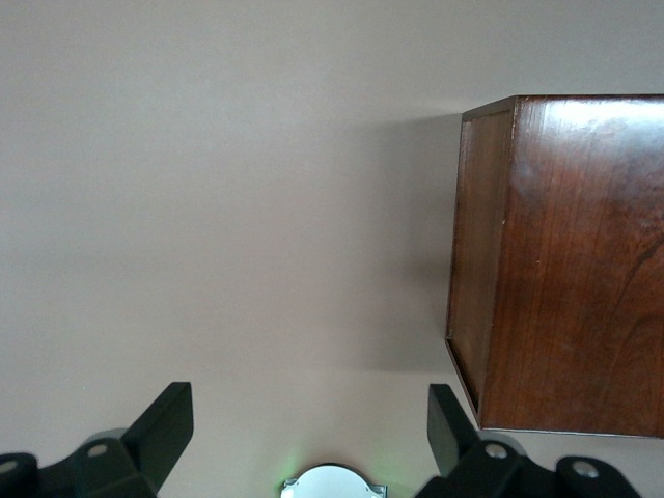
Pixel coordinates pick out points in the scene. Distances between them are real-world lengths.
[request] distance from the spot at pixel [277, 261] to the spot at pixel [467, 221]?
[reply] 0.287 m
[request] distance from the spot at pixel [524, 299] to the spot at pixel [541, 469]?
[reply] 0.318 m
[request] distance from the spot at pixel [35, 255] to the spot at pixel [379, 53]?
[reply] 0.628 m
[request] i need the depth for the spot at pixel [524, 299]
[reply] 0.395 m
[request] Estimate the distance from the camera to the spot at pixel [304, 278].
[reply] 0.631 m
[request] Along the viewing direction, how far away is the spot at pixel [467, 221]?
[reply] 0.522 m
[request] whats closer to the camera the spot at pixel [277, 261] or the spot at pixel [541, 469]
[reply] the spot at pixel [541, 469]
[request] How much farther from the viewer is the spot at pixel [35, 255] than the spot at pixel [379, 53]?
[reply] 0.116 m
